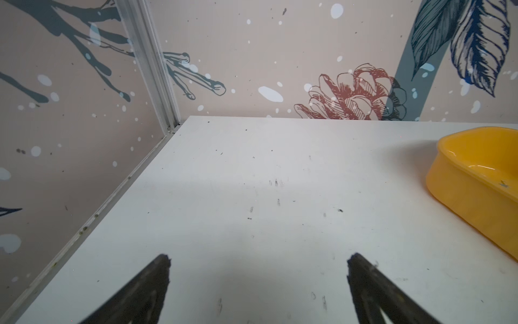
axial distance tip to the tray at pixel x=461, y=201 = 11.1 cm
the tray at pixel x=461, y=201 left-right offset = 25.1 cm right
